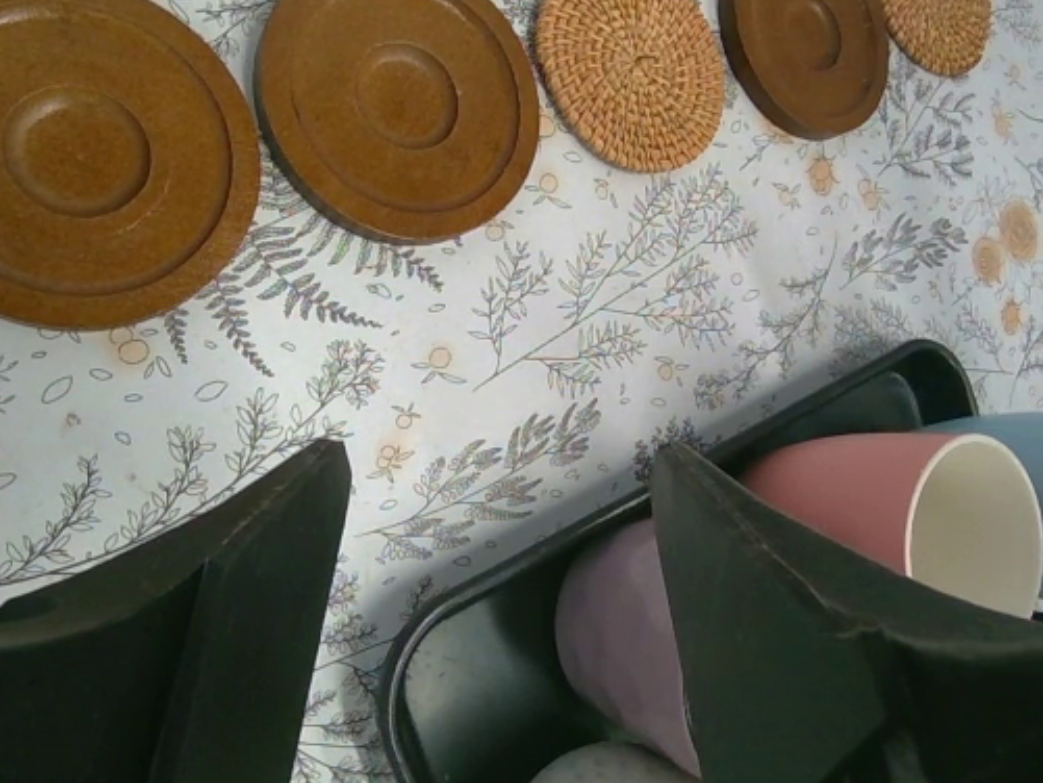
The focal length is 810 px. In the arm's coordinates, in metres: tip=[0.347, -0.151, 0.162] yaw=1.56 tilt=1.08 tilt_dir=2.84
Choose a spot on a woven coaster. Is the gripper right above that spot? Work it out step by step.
Woven coaster: at (625, 42)
Spot straight below the gripper: (296, 456)
Offset right in the picture ≈ 0.132 m
Offset up in the picture ≈ 0.179 m
Picture right, in the arm's axes = (cos(yaw), sin(yaw)) = (cos(1.56), sin(1.56)) = (0.011, 1.000)
Picture up, in the arm's axes = (-sin(yaw), cos(yaw)) = (-1.000, 0.011)
Move = offset right * picture right + offset up * picture up = 0.132 * (0.011, 1.000) + 0.179 * (-1.000, 0.011) = (-0.178, 0.134) m
Goal = tip + move = (0.347, -0.151) + (-0.178, 0.134) = (0.169, -0.017) m
Length of the move = sqrt((-0.178)^2 + 0.134^2) = 0.223 m
Lined up (within 0.02 m)? 0.223 >= 0.02, so no
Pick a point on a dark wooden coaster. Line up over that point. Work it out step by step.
Dark wooden coaster: at (394, 82)
Spot straight below the gripper: (296, 456)
Offset right in the picture ≈ 0.029 m
Offset up in the picture ≈ 0.138 m
Picture right, in the arm's axes = (cos(yaw), sin(yaw)) = (cos(1.56), sin(1.56)) = (0.011, 1.000)
Picture up, in the arm's axes = (-sin(yaw), cos(yaw)) = (-1.000, 0.011)
Move = offset right * picture right + offset up * picture up = 0.029 * (0.011, 1.000) + 0.138 * (-1.000, 0.011) = (-0.138, 0.031) m
Goal = tip + move = (0.347, -0.151) + (-0.138, 0.031) = (0.209, -0.120) m
Length of the move = sqrt((-0.138)^2 + 0.031^2) = 0.141 m
Lined up already (within 0.02 m)? 0.141 >= 0.02, so no
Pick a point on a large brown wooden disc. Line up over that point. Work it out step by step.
Large brown wooden disc: at (800, 11)
Spot straight below the gripper: (296, 456)
Offset right in the picture ≈ 0.240 m
Offset up in the picture ≈ 0.225 m
Picture right, in the arm's axes = (cos(yaw), sin(yaw)) = (cos(1.56), sin(1.56)) = (0.011, 1.000)
Picture up, in the arm's axes = (-sin(yaw), cos(yaw)) = (-1.000, 0.011)
Move = offset right * picture right + offset up * picture up = 0.240 * (0.011, 1.000) + 0.225 * (-1.000, 0.011) = (-0.222, 0.242) m
Goal = tip + move = (0.347, -0.151) + (-0.222, 0.242) = (0.125, 0.091) m
Length of the move = sqrt((-0.222)^2 + 0.242^2) = 0.328 m
Lined up already (within 0.02 m)? 0.328 >= 0.02, so no
